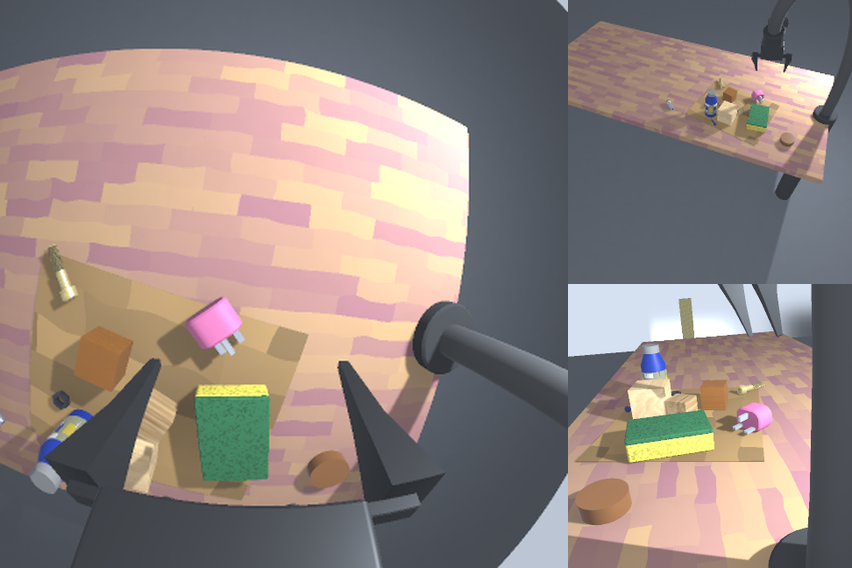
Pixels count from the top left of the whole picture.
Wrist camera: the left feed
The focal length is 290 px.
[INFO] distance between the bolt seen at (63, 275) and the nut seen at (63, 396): 0.14 m.
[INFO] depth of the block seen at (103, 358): 0.22 m.
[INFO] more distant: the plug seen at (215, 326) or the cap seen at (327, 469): The cap.
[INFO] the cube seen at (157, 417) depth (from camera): 0.24 m.
